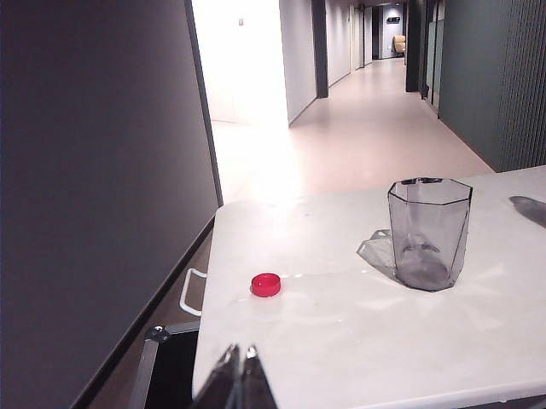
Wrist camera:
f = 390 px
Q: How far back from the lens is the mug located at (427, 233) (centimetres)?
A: around 38.7cm
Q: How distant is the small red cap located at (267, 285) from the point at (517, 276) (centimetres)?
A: around 27.6cm
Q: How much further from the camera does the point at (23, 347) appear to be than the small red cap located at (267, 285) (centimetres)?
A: around 50.2cm
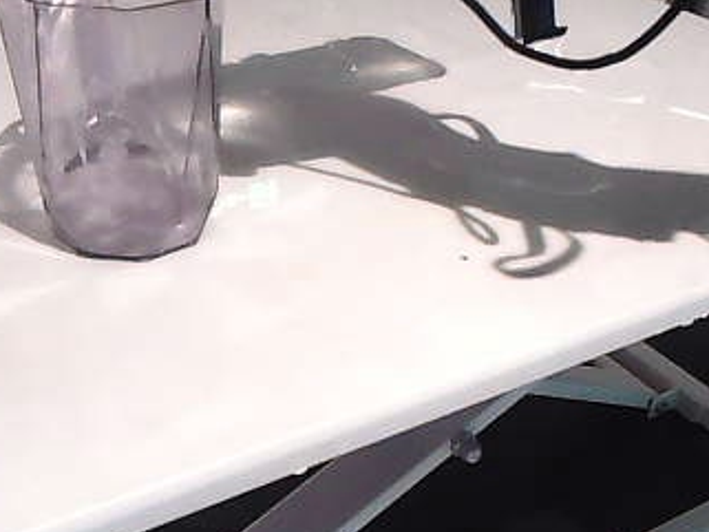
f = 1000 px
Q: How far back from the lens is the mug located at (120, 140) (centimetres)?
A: around 38.4cm
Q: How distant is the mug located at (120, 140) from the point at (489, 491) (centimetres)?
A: around 37.3cm
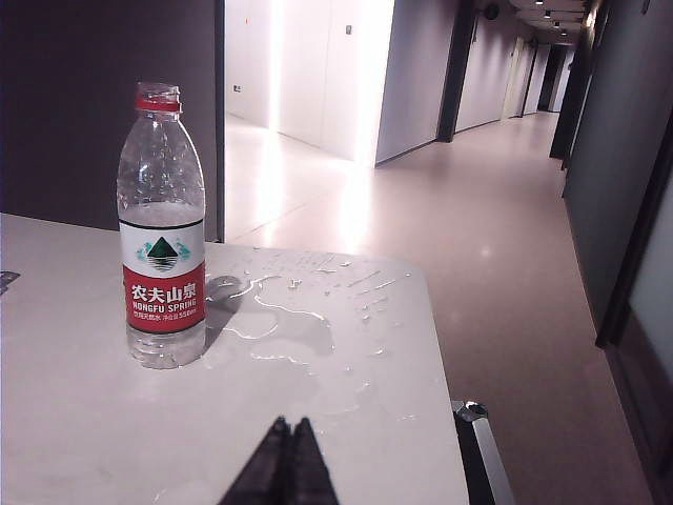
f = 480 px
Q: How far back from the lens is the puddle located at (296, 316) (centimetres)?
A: around 52.3cm
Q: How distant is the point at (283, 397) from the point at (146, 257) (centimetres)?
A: around 15.6cm
